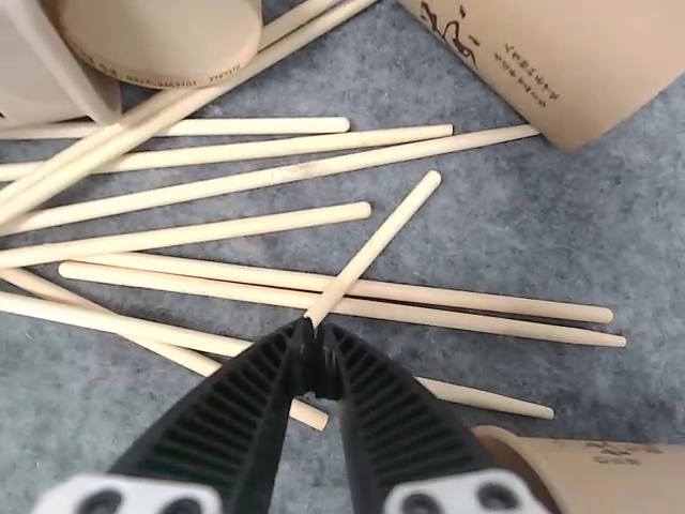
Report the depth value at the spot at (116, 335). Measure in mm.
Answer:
I'd say 158 millimeters.
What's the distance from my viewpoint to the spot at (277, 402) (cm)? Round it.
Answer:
I'd estimate 10 centimeters.
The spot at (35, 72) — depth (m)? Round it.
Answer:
Looks like 0.13 meters.
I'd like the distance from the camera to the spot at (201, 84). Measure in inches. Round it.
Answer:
Its depth is about 6 inches.
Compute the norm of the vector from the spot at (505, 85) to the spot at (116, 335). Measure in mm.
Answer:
154 millimeters
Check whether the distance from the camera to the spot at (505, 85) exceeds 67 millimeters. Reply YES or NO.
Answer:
YES
